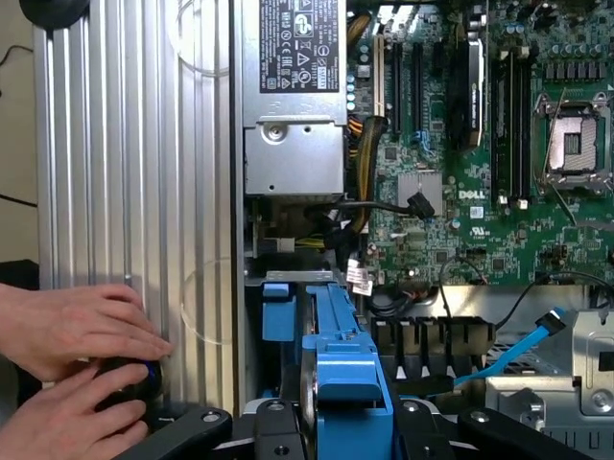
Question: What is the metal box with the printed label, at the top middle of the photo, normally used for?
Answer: It is a power supply, which provides electricity to the computer's parts.

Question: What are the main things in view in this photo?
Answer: An open computer with a green circuit board, a metal power supply, blue plastic brackets, cables, a ribbed metal panel, a pair of hands and black gripper parts are in view.

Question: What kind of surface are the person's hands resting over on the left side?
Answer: They are over a ribbed, silvery metal surface with long parallel grooves.

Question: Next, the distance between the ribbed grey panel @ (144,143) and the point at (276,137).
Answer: 9.5 inches

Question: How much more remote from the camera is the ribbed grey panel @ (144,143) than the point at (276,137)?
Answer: 6.9 inches

